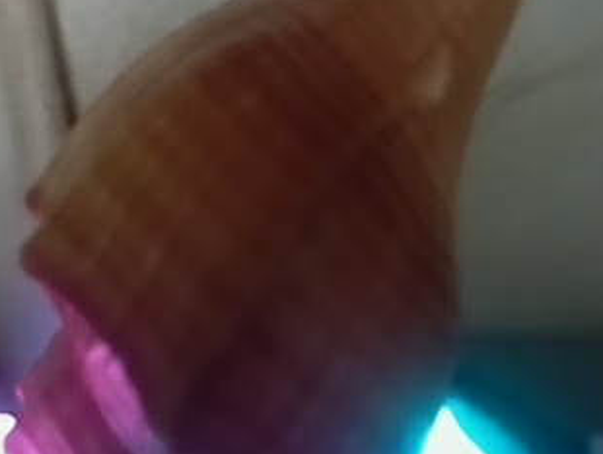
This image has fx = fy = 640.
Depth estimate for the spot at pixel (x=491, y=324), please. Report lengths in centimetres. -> ~7.5 centimetres.
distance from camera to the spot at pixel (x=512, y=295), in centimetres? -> ~7.6 centimetres.
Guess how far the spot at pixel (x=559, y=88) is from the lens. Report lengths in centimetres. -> ~7.3 centimetres.
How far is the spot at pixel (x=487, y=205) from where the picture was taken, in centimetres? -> ~7.4 centimetres.
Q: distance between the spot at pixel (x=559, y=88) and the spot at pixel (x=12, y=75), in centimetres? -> ~6.0 centimetres.
